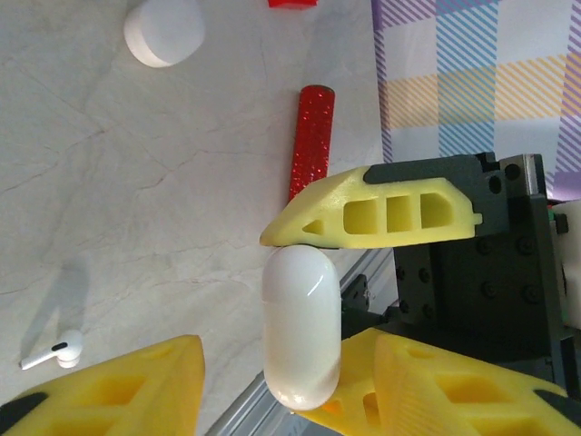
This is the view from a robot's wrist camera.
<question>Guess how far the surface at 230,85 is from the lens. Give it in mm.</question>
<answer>320</answer>
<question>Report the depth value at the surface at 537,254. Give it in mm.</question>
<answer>114</answer>
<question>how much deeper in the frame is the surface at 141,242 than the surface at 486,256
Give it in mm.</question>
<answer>130</answer>
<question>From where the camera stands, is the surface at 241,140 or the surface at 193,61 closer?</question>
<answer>surface at 193,61</answer>
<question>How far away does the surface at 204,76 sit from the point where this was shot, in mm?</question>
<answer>296</answer>
